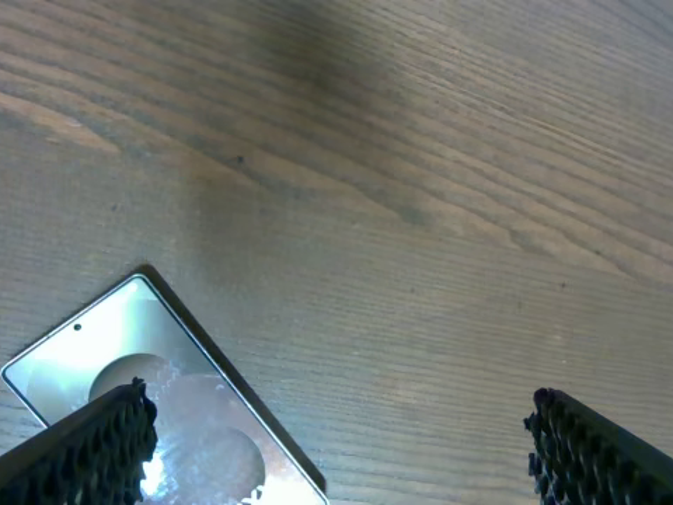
pixel <546, 218> observed depth:
31.0 cm.
pixel <136, 285> observed depth:
23.2 cm.
pixel <240, 431> observed depth:
24.8 cm.
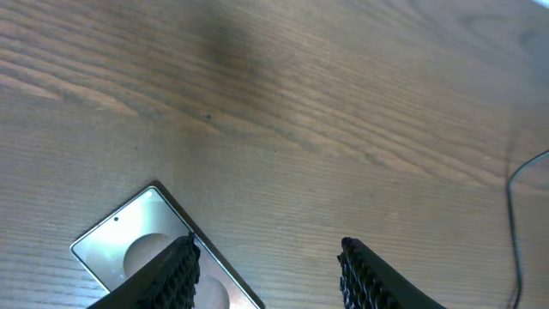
pixel <301, 188> observed depth:
29.3 cm.
pixel <440, 297> observed depth:
33.6 cm.
pixel <491, 292> observed depth:
36.4 cm.
